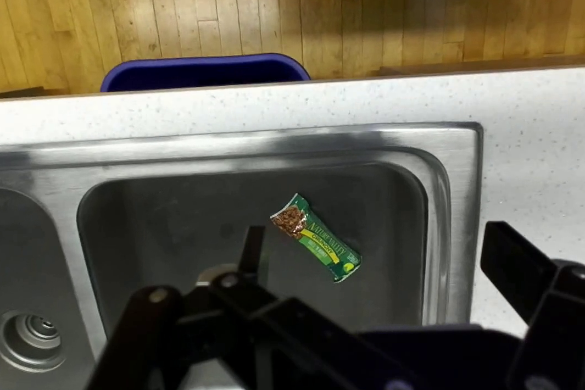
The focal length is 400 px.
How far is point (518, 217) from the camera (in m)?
0.404
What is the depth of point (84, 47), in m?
1.179
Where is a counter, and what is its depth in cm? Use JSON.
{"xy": [564, 165], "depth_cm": 38.6}
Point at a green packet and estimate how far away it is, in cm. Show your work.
Position in the image: (320, 239)
Edge pixels: (284, 206), (350, 274)
Span in the image = √((350 − 284)² + (274 − 206)²) = 95 px
Physical span ≈ 13.5 cm
Depth = focal length × physical span / span in the image = 400 × 13.5 / 95 = 56.8 cm
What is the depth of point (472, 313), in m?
0.443
